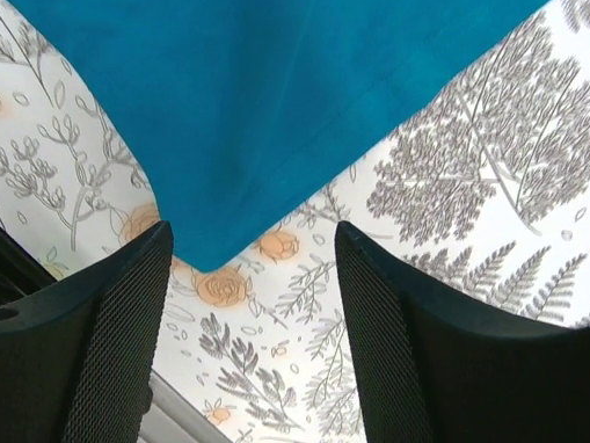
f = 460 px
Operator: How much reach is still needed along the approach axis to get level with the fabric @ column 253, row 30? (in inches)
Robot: That'd be 2.7 in.
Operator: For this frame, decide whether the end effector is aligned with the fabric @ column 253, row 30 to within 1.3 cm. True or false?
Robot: False.
